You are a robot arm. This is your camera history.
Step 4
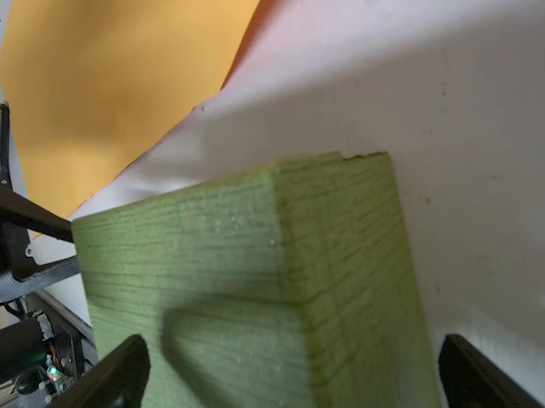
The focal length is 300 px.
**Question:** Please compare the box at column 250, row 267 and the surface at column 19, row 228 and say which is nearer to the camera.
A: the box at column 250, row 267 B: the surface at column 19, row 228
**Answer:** A

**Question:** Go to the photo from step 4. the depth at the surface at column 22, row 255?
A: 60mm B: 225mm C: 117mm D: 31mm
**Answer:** B

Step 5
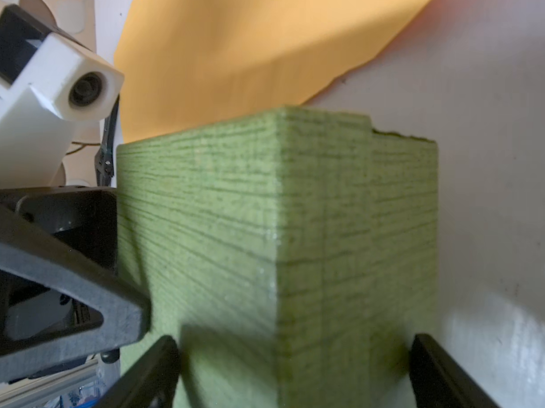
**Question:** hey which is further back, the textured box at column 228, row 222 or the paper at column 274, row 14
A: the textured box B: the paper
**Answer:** B

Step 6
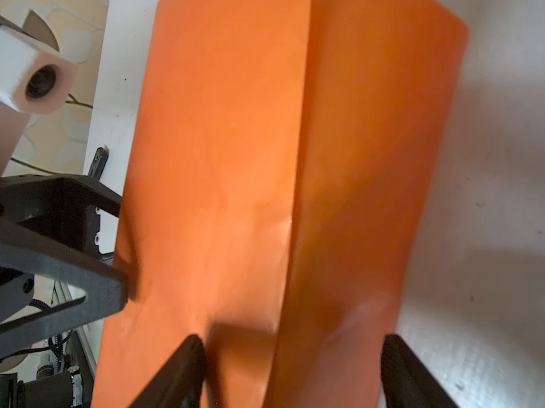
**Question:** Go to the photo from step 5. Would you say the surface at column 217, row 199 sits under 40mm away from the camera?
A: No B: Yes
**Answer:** A

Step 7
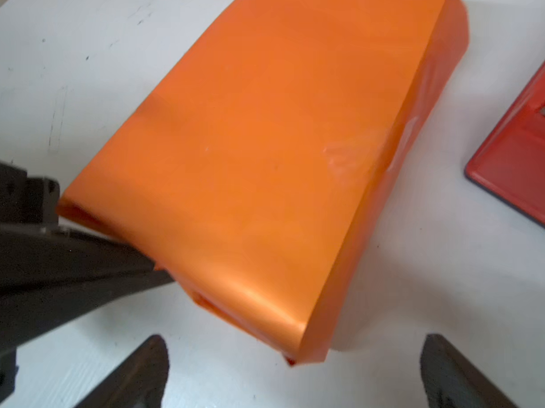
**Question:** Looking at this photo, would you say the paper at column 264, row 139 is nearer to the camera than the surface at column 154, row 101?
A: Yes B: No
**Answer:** A

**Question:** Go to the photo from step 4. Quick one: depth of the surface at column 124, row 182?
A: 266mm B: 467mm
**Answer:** A

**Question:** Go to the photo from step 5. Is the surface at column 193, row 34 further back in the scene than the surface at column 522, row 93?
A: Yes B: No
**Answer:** A

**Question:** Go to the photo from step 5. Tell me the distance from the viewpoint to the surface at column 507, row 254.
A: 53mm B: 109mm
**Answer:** B

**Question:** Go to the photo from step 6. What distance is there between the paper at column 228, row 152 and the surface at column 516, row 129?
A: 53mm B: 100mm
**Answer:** B

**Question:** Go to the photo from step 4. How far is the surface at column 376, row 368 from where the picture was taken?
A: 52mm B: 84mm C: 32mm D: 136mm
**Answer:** B

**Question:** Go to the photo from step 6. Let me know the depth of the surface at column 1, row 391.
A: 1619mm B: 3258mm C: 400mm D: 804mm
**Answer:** C

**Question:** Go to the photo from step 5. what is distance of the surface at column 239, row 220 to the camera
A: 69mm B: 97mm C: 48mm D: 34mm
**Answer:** A

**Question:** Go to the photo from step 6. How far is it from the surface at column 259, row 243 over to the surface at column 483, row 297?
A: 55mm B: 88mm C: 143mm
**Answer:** B

